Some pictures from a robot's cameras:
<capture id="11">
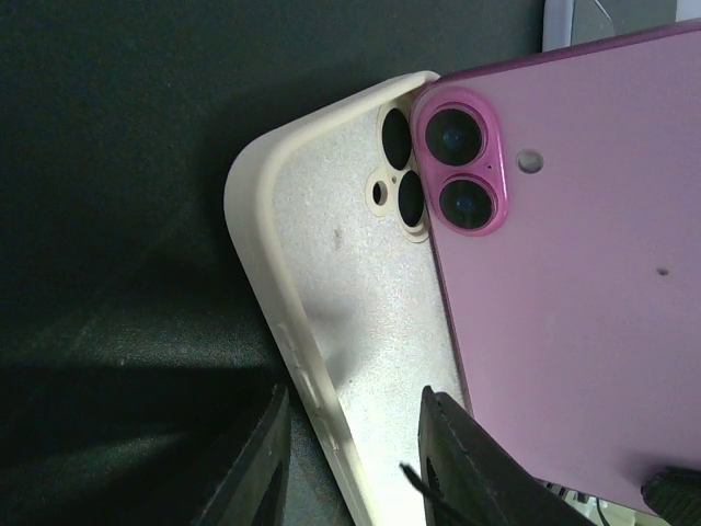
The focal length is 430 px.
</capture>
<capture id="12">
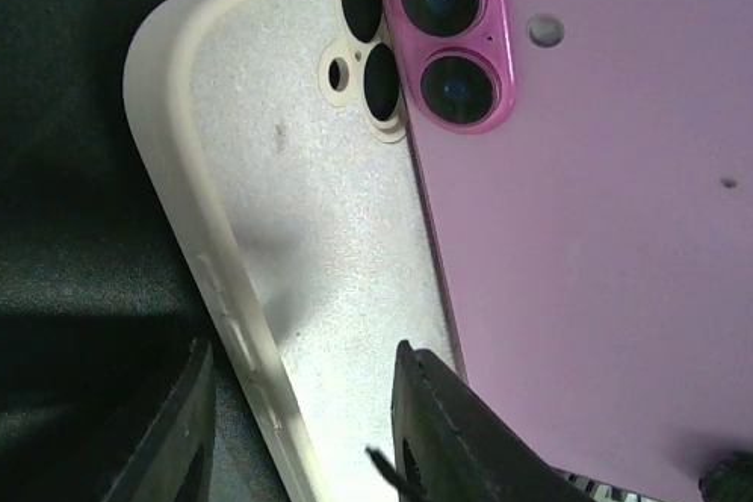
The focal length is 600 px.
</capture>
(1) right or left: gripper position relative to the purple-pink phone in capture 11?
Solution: left
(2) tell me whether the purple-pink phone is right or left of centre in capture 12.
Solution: right
